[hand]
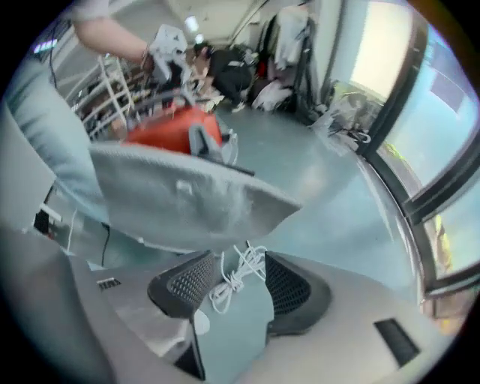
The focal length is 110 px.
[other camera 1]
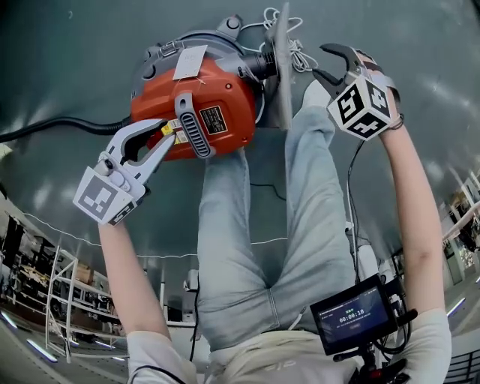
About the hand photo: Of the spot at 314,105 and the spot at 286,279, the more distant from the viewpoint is the spot at 314,105.
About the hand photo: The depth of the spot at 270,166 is 69.3 centimeters.
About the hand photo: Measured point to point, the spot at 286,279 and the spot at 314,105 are 144.6 centimeters apart.
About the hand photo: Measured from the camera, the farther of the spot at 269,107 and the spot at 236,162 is the spot at 269,107.
